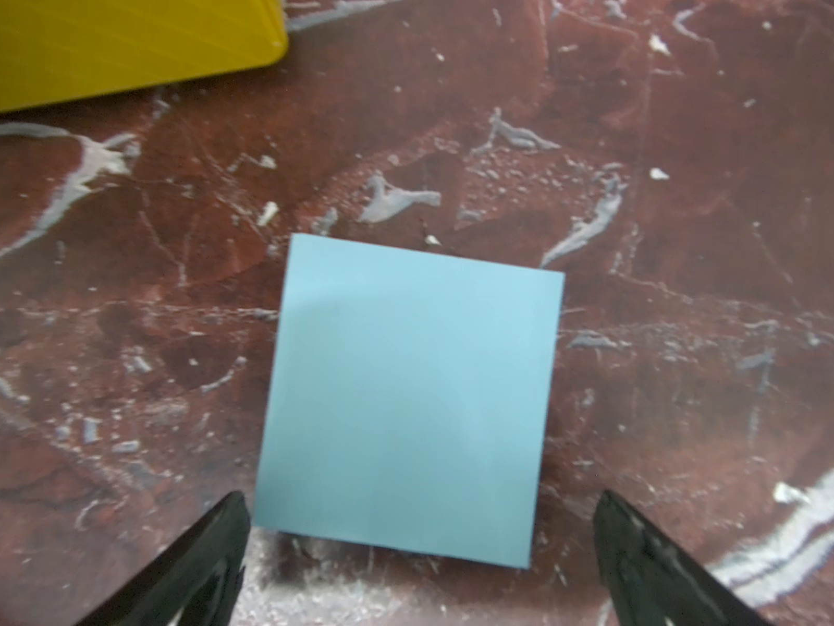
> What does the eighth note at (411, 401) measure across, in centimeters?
7.7
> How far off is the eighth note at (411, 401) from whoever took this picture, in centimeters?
9.9
